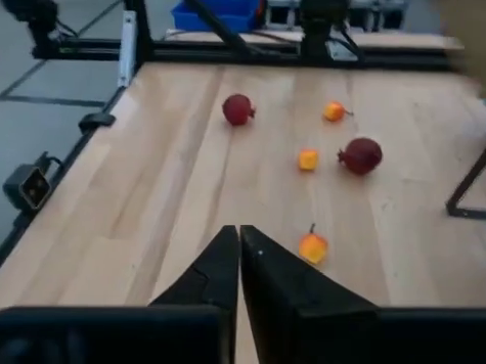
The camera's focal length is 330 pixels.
[request] Compared to 2 centimetres, is the fruit at (360, 157) wider?
[reply] Yes
[request] What is the distance between the camera and the blue crate at (233, 14) (centimeters)? Roughly is fine. Say it as you would aloud.
[reply] Two hundred twenty-eight centimetres
